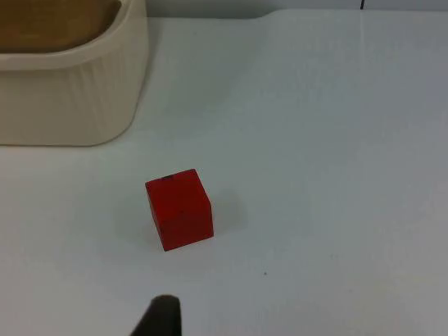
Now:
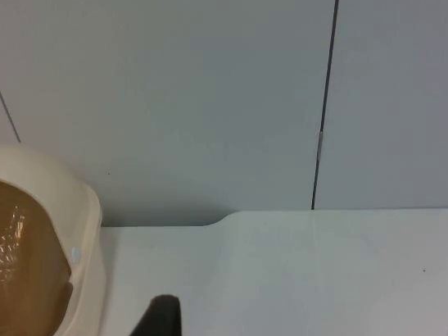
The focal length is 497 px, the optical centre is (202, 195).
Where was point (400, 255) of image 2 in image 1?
[446, 49]
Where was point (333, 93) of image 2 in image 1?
out of view
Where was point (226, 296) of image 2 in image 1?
[265, 71]
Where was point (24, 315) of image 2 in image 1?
[76, 6]
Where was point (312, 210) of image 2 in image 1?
[361, 9]
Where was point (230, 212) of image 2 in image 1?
[275, 9]
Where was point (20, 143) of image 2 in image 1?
out of view
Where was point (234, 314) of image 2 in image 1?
[272, 84]
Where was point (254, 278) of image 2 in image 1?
[294, 60]
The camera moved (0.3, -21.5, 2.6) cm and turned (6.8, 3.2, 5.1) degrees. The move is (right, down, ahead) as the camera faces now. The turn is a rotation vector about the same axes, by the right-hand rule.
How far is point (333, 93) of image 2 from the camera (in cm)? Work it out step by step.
In image 1: out of view, so can't triangulate
Depth ≈ 58.6 cm
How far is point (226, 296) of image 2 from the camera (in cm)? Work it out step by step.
In image 1: (265, 71)
Lens distortion: small
Without the rotation = (265, 71) rotated by (-6.8, -3.2, -5.1) degrees = (228, 129)
Disparity in y = 129 − 296 = -167 px
Pixels from centre = 129 − 195 = -66 px
Depth = (focal length × move down − pixels from centre × move ahead) / disparity = (497 × (-21.5) − (-66) × 2.6) / (-167) = (-10685.5 − (-171.6)) / (-167) = -10513.9 / (-167) = 63.0 cm
